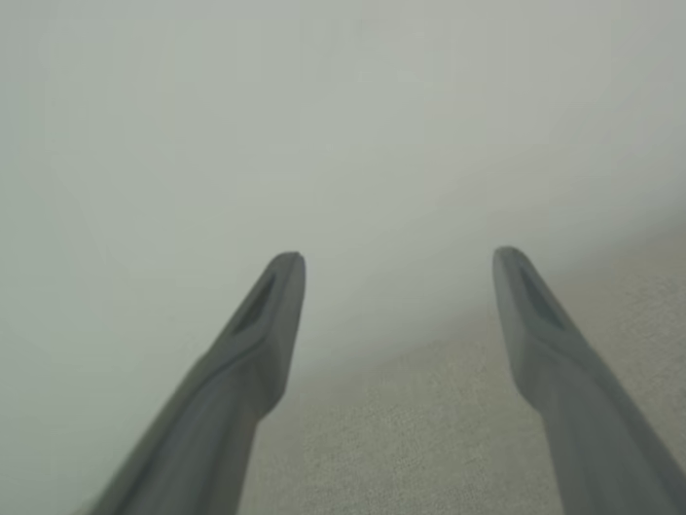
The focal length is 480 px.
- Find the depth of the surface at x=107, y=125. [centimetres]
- 46.9 centimetres
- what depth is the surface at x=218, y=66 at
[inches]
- 17.9 inches
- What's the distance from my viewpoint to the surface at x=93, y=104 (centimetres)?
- 46.1 centimetres
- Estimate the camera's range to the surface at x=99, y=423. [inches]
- 23.9 inches
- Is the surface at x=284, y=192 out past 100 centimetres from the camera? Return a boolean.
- false
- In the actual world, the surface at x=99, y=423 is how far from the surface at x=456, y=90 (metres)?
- 0.555 metres
